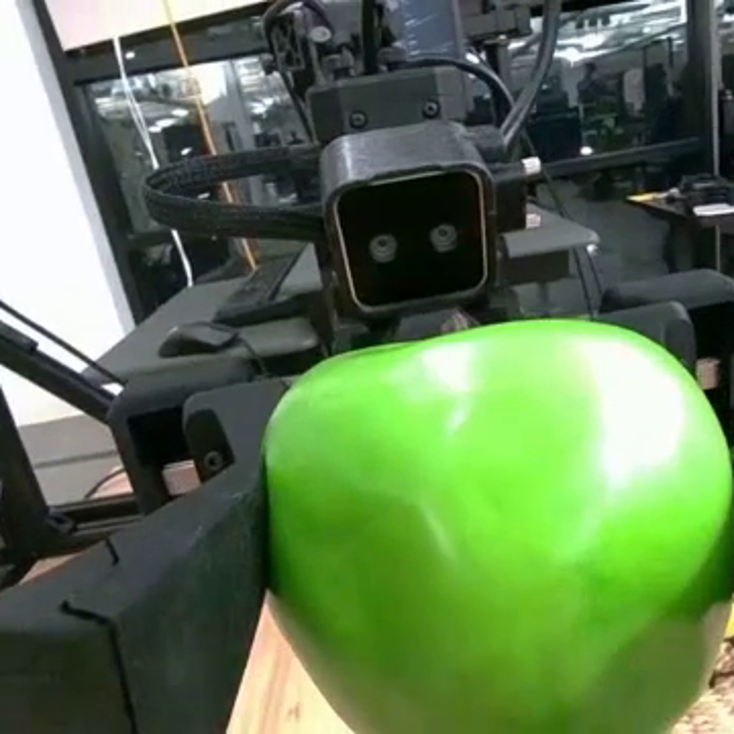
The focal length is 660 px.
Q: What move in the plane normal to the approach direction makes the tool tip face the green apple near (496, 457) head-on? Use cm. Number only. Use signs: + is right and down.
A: (-0.3, -1.5)
